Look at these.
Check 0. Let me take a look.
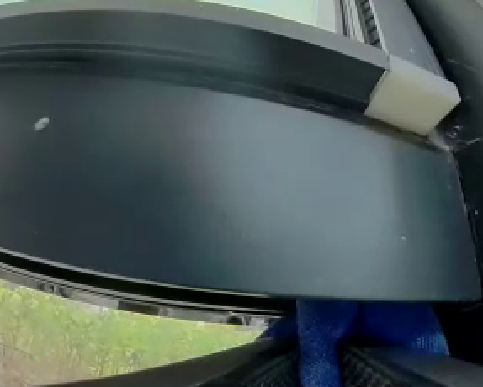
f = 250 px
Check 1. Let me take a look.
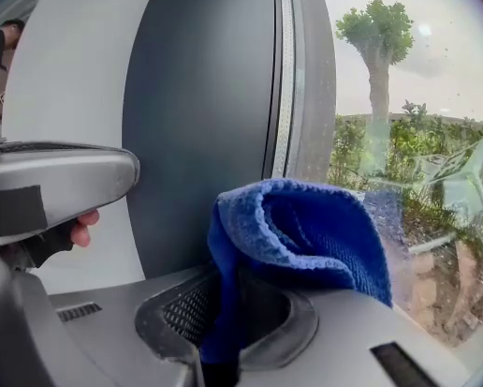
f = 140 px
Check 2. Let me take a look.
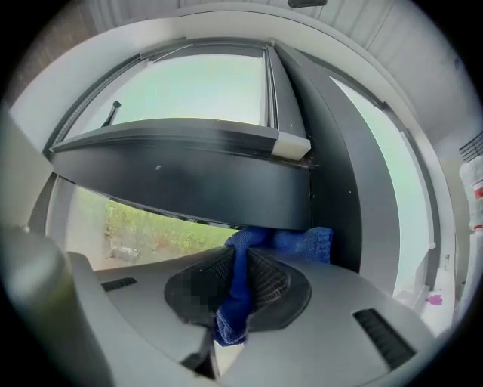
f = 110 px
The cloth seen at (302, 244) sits 0.090 m from the camera.
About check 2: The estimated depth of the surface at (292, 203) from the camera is 0.098 m.
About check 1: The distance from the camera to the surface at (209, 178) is 0.110 m.
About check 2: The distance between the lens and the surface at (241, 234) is 0.105 m.
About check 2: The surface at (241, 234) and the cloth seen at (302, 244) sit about 0.058 m from each other.
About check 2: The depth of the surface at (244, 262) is 0.100 m.
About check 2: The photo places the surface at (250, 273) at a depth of 0.094 m.
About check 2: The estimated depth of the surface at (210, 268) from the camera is 0.066 m.
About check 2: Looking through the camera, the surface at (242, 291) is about 0.094 m away.
